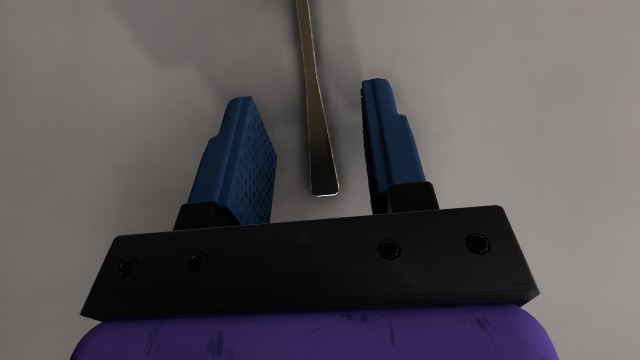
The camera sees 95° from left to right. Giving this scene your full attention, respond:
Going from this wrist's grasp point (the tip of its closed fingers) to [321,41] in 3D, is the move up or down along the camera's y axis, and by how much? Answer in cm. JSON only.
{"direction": "up", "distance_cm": 4.1}

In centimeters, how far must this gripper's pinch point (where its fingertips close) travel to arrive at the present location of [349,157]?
3.3

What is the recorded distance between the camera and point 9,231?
0.185m

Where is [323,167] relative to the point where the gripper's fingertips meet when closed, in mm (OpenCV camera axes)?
(4, 18, 23)

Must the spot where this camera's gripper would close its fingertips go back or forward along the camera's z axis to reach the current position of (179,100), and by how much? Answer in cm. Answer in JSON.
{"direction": "forward", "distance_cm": 2.5}

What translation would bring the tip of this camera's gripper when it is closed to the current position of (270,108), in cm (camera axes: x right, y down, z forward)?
(-2.3, -1.2, 2.1)

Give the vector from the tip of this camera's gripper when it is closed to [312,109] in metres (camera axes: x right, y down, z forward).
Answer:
(-0.001, -0.010, 0.016)

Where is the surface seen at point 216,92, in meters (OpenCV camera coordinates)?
(-0.053, -0.045, 0.151)

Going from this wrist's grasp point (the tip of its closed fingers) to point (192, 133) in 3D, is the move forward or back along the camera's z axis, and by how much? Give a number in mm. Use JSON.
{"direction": "forward", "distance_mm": 29}

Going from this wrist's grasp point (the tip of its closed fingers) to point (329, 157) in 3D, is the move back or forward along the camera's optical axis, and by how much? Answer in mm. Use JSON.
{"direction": "forward", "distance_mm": 21}

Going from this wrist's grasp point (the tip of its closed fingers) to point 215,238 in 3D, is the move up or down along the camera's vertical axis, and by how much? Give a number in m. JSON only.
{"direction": "down", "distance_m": 0.039}

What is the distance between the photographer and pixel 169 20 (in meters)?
0.144

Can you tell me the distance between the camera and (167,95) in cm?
15.3

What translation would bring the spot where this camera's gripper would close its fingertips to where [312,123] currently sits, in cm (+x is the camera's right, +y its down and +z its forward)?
(-0.1, -0.4, 1.8)

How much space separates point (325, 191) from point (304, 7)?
87 millimetres

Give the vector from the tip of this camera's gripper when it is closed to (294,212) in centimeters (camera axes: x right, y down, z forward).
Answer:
(-1.2, 4.3, 3.5)

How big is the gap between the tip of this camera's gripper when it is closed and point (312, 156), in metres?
0.025

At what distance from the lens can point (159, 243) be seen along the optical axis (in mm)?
73
